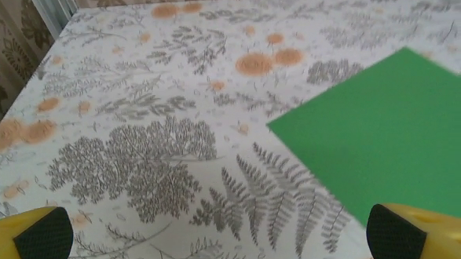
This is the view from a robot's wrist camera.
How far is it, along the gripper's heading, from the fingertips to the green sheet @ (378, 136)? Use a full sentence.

Along the tool axis, the green sheet @ (378, 136) sits beyond the tool tip by 16.2 centimetres.

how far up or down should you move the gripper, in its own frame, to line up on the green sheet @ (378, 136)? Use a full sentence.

For the arm to point straight at the green sheet @ (378, 136), its up/down shift in the gripper's own frame is 6.8 centimetres down.

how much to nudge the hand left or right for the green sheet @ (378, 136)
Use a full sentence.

In the left-right direction, the green sheet @ (378, 136) is displaced from the claw by 14.4 centimetres right.

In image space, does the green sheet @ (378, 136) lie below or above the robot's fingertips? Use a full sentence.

The green sheet @ (378, 136) appears above the robot's fingertips in the frame.

